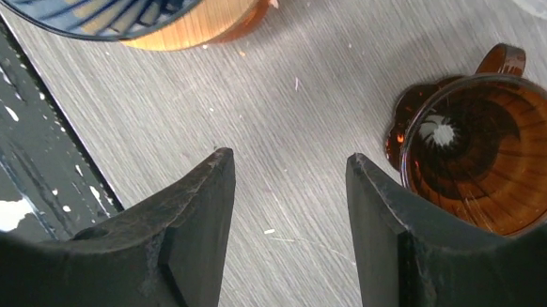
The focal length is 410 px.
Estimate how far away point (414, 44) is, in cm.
31.5
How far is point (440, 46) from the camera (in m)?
0.315
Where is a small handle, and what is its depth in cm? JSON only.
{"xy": [506, 57], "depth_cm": 24.7}
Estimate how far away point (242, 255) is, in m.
0.341
